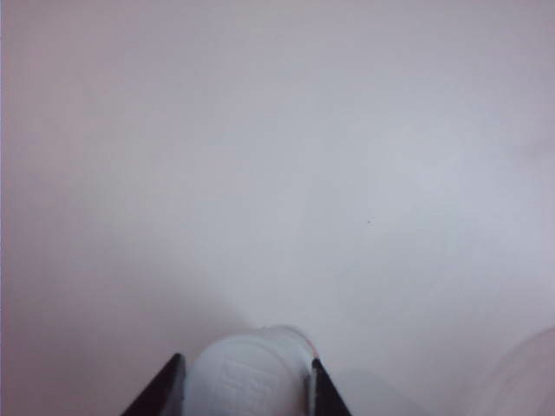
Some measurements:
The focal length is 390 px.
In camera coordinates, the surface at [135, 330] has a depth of 20.6 cm.
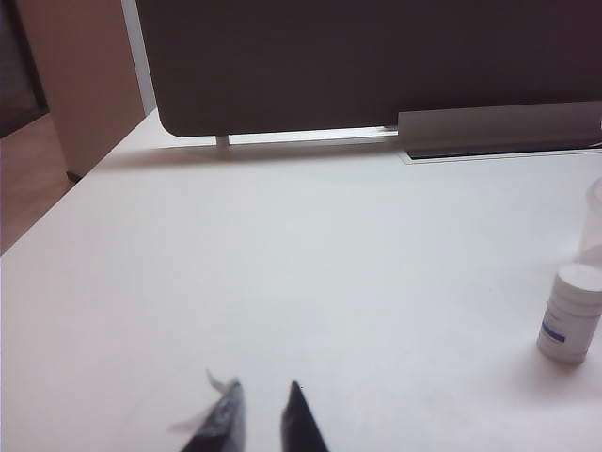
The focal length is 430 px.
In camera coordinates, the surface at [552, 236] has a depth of 46.0 cm.
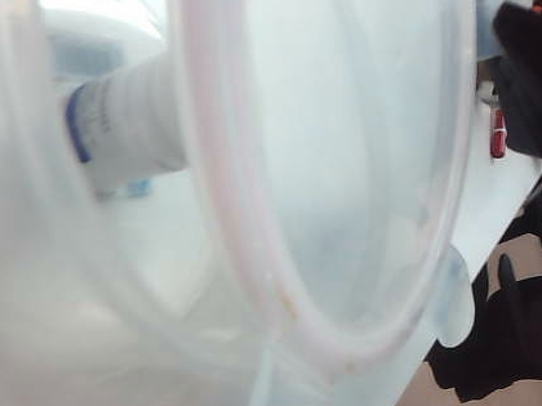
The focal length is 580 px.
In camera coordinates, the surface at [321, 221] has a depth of 31.9 cm.
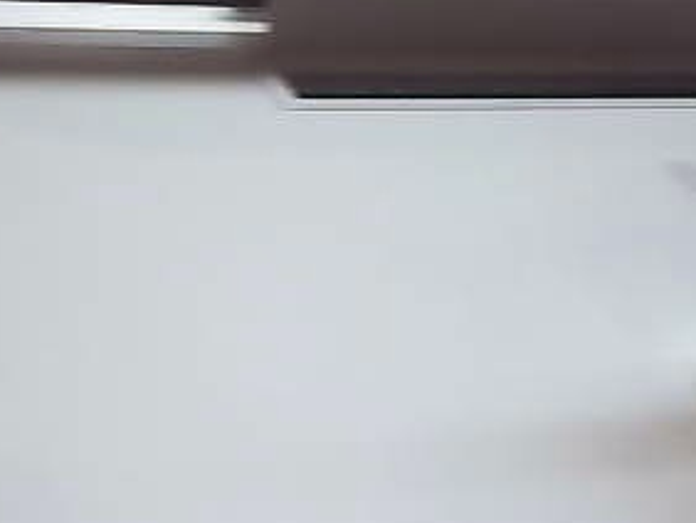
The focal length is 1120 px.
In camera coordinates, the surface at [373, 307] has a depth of 47.8 cm.
